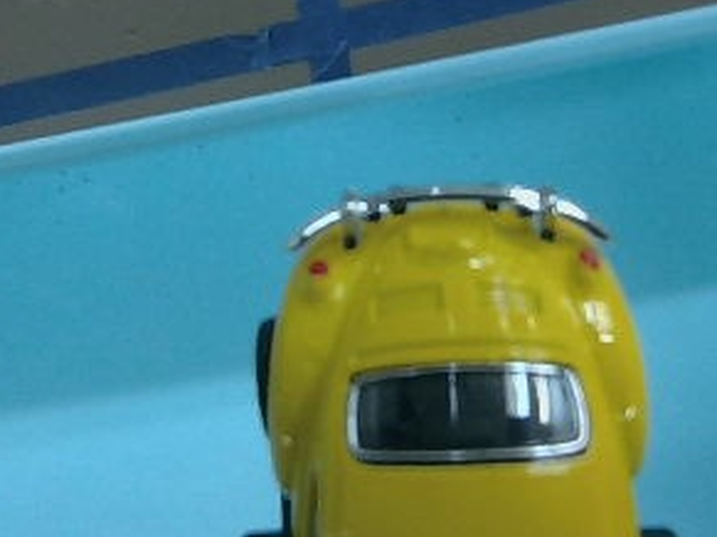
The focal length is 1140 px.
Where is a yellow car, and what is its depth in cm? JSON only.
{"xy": [452, 380], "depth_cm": 12.9}
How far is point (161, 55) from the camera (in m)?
0.277
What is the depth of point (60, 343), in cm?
28.4
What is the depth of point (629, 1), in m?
0.271
